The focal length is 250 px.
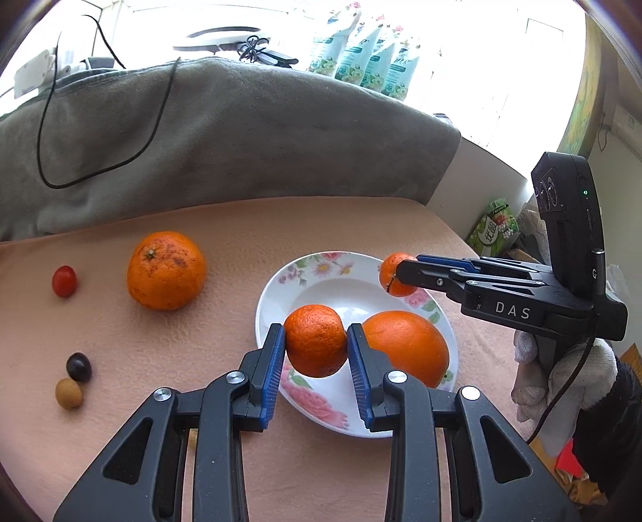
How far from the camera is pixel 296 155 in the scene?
290mm

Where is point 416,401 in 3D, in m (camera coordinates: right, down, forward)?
(0.032, 0.042, 0.065)

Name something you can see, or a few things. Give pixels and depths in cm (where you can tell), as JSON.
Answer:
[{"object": "dark grape", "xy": [78, 366]}, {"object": "big tangerine", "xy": [167, 269], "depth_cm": 16.3}, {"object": "peach cloth", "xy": [225, 241], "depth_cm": 26.5}, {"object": "black cable", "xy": [102, 171]}, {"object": "large orange", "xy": [405, 347], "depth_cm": 14.5}, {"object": "grey blanket", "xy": [241, 133], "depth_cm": 23.1}]

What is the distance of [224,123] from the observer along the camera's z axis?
21.4 cm

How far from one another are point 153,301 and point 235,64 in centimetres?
25.0

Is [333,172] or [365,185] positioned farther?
[365,185]

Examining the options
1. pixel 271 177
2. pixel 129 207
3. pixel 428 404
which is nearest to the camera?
pixel 428 404

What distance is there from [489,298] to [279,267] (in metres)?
0.204

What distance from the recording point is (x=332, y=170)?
33.7 centimetres

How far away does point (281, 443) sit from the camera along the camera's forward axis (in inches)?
5.33

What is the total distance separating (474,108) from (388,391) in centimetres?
198.2

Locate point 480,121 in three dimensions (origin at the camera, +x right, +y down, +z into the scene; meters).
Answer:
(1.245, -1.099, 1.319)

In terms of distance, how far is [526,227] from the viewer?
2.699ft

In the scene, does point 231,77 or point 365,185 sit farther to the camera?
point 365,185

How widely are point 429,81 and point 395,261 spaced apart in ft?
4.831

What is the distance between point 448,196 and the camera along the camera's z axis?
0.523 m

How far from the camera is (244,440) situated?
13.1 cm

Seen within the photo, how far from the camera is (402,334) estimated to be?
151 mm
